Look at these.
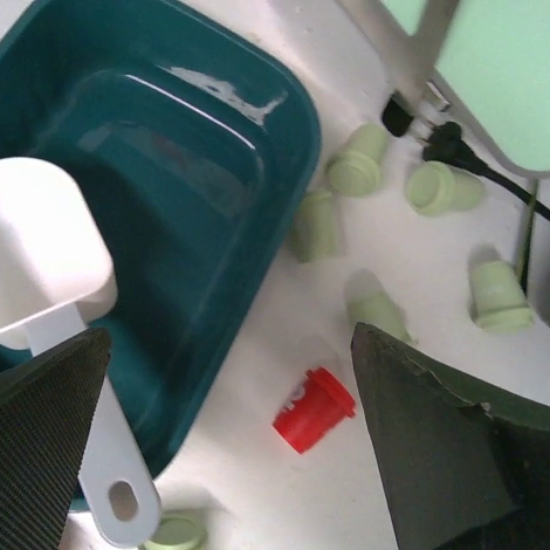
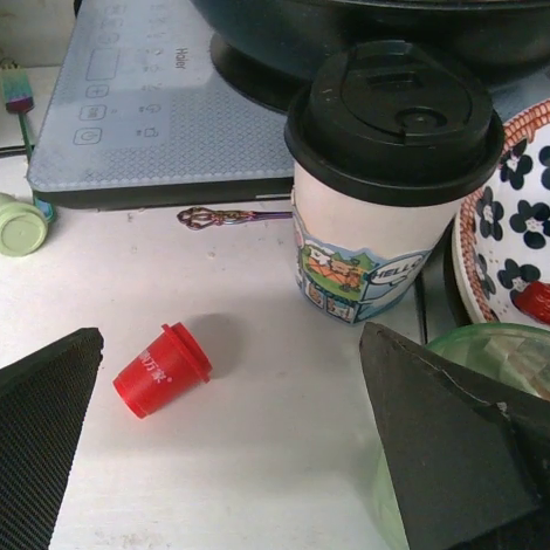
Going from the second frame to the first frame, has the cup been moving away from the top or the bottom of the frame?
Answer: the bottom
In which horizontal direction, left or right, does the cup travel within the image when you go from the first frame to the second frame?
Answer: left
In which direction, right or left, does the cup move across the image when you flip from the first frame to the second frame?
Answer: left
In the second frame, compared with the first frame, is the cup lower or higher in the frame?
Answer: lower
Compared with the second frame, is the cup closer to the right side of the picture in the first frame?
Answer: yes
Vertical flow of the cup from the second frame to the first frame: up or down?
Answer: up
